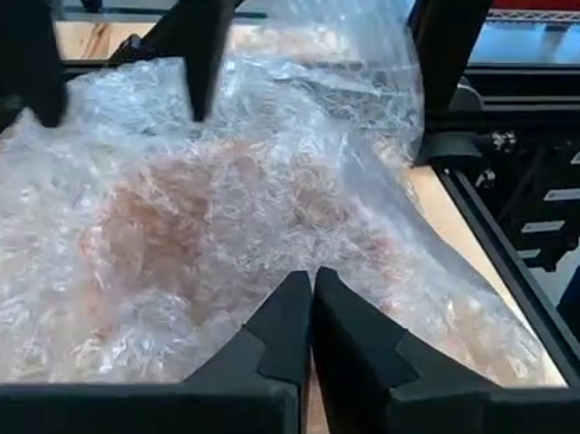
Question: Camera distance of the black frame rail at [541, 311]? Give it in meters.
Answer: 0.248 meters

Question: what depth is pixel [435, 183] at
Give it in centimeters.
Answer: 31.4 centimeters

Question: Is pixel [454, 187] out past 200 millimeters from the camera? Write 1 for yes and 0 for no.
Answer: 1

